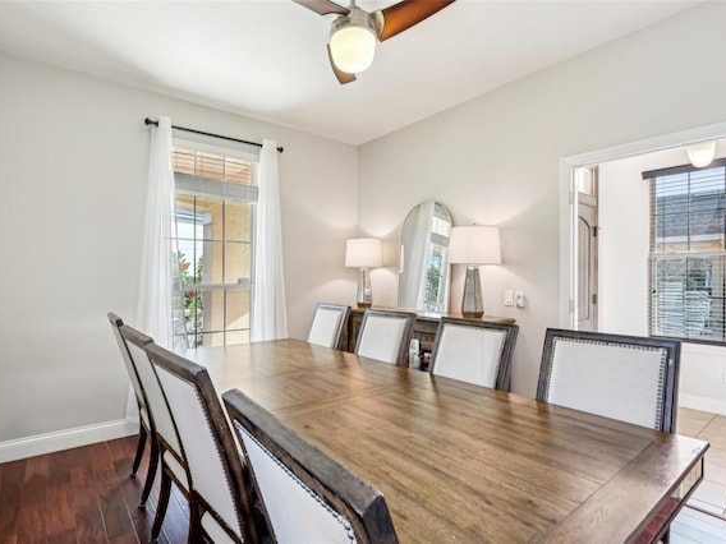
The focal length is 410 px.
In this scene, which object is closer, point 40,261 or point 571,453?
point 571,453

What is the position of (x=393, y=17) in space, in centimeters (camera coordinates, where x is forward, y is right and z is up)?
(196, 14, 123)

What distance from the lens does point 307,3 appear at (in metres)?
1.84

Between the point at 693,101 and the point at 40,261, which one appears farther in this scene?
the point at 40,261

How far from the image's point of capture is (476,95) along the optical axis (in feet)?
11.3

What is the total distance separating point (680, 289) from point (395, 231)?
2.92m

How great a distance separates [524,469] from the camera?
1.08 m

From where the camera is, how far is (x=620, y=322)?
4.48 m

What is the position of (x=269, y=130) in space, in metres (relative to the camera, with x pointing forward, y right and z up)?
(4.00, -0.93, 1.39)

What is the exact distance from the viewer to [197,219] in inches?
143

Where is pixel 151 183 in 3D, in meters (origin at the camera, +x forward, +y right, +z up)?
(3.22, -1.70, 0.71)

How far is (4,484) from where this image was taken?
7.85ft

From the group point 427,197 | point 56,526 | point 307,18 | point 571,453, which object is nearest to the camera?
point 571,453

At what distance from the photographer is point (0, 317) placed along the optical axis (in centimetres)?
270

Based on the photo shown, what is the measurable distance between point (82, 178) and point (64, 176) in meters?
0.11

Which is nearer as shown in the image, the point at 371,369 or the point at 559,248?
the point at 371,369

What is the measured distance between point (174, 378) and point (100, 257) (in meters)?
2.44

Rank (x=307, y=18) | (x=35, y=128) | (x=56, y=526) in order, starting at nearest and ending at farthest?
(x=56, y=526) < (x=307, y=18) < (x=35, y=128)

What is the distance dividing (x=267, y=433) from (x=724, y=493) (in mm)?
3019

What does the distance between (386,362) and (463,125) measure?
7.41 ft

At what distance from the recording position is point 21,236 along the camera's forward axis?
277 cm

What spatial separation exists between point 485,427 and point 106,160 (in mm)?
3257

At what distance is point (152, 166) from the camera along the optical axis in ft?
10.6
